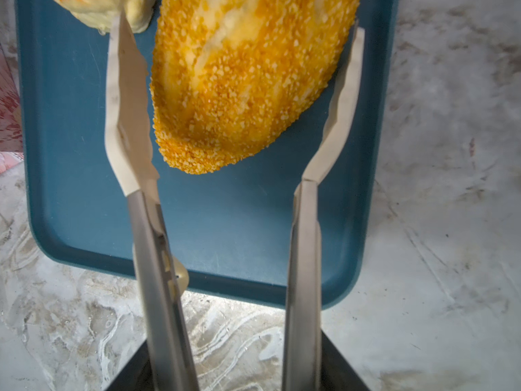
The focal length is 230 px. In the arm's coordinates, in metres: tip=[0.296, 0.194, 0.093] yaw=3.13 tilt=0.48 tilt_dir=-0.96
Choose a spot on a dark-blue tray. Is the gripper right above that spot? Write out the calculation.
Dark-blue tray: at (227, 210)
Going straight down, the gripper lands at: (264, 267)
Error right in the image: about -0.027 m
Error up in the image: about 0.039 m
Image right, in the arm's axes = (cos(yaw), sin(yaw)) = (cos(3.13), sin(3.13)) = (-1.000, 0.012)
Image up, in the arm's axes = (-sin(yaw), cos(yaw)) = (-0.012, -1.000)
Move = error right * image right + error up * image up = -0.027 * (-1.000, 0.012) + 0.039 * (-0.012, -1.000) = (0.027, -0.039) m
New position = tip + move = (0.296, 0.194) + (0.027, -0.039) = (0.323, 0.155) m
Distance to move = sqrt(0.027^2 + (-0.039)^2) = 0.047 m
Lined up (within 0.02 m)? 0.047 >= 0.02, so no
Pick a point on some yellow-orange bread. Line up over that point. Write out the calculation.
Yellow-orange bread: at (245, 57)
Going straight down, the gripper lands at: (264, 267)
Error right in the image: about 0.003 m
Error up in the image: about 0.105 m
Image right, in the arm's axes = (cos(yaw), sin(yaw)) = (cos(3.13), sin(3.13)) = (-1.000, 0.012)
Image up, in the arm's axes = (-sin(yaw), cos(yaw)) = (-0.012, -1.000)
Move = error right * image right + error up * image up = 0.003 * (-1.000, 0.012) + 0.105 * (-0.012, -1.000) = (-0.004, -0.105) m
New position = tip + move = (0.296, 0.194) + (-0.004, -0.105) = (0.292, 0.089) m
Distance to move = sqrt((-0.004)^2 + (-0.105)^2) = 0.105 m
Lined up already (within 0.02 m)? 0.105 >= 0.02, so no
